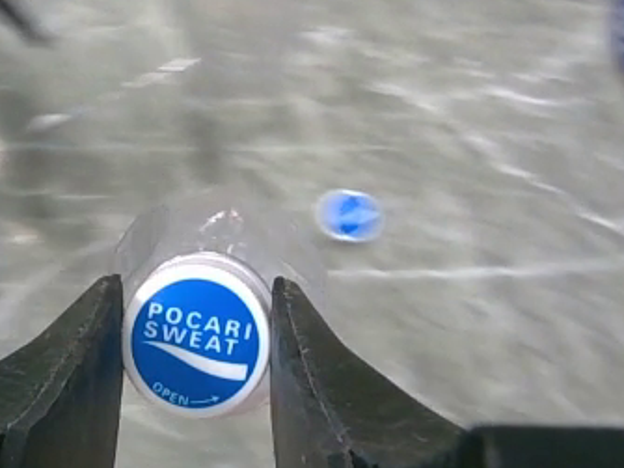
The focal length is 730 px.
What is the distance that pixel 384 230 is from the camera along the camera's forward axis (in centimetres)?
44.1

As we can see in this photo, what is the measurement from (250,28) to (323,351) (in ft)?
1.171

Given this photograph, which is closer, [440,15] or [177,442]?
[177,442]

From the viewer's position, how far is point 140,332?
108 millimetres

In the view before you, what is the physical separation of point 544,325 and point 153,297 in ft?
1.187

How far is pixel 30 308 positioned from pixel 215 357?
0.354 metres

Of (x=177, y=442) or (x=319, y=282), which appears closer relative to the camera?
(x=177, y=442)

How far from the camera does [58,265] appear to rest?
42.0 cm

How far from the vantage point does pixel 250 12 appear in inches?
17.19

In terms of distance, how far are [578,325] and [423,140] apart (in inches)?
5.53

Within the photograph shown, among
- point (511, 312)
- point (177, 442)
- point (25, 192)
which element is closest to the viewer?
point (177, 442)

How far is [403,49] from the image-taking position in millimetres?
446

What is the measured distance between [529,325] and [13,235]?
1.013ft

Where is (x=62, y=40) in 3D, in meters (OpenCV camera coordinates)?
(-0.151, -0.117, 0.424)

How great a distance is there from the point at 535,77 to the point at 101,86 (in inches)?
10.26

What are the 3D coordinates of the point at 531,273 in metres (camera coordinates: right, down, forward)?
(0.128, 0.023, 0.449)

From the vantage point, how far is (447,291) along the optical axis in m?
0.444

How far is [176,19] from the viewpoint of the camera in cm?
43.2

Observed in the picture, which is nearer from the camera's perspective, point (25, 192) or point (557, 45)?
point (25, 192)

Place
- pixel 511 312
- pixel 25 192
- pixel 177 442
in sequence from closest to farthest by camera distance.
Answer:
pixel 177 442 < pixel 25 192 < pixel 511 312

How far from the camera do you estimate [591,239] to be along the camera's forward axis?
0.454 metres

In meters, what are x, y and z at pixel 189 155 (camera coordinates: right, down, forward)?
(-0.074, -0.047, 0.430)

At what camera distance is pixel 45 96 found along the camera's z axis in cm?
42.2
